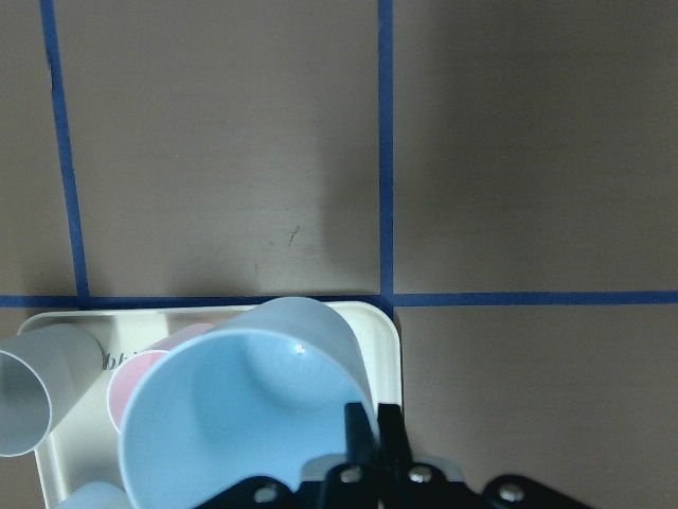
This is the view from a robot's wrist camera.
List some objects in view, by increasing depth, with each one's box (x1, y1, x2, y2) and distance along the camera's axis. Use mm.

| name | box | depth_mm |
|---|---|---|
| pink cup | [107, 323, 214, 432] | 318 |
| white cup | [0, 324, 103, 457] | 323 |
| white tray | [19, 302, 402, 509] | 405 |

